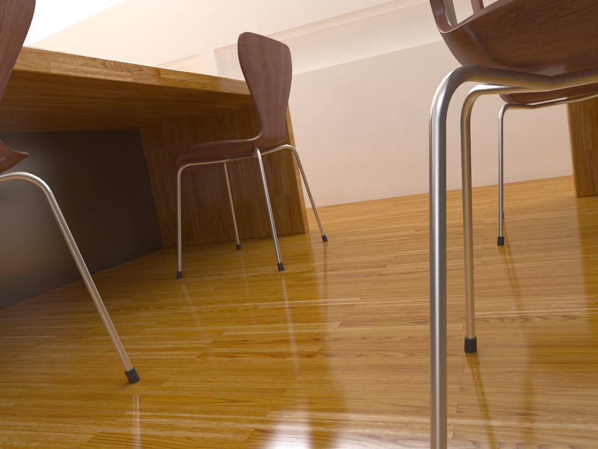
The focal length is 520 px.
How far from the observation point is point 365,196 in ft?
9.93

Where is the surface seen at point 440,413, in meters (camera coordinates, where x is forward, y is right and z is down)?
(0.37, 0.10, 0.14)

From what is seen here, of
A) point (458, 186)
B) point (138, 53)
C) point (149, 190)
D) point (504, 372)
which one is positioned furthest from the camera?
point (138, 53)

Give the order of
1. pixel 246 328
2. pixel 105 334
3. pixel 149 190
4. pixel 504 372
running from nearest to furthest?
pixel 504 372 < pixel 246 328 < pixel 105 334 < pixel 149 190

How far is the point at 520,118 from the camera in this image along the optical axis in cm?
266

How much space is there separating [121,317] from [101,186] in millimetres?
987

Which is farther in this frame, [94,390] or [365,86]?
[365,86]

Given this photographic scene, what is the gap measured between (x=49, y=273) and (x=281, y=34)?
6.53 ft

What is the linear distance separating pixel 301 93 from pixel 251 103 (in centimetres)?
105

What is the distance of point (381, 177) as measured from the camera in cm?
297

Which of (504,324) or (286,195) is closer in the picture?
(504,324)

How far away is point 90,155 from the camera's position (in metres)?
2.08

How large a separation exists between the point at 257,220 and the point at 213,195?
0.23 m

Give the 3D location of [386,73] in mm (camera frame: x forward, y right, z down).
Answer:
(2858, 482, -833)

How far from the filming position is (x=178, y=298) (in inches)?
54.6

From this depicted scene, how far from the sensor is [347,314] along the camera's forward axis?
1.01m

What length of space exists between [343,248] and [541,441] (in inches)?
46.7

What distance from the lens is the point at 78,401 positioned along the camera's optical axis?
813 mm

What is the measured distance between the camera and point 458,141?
2786 millimetres

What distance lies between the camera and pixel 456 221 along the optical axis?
6.06 ft

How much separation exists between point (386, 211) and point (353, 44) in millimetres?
1248

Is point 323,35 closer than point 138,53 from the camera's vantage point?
Yes

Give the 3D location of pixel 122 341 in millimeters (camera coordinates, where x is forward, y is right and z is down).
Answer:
(1090, -372, 245)
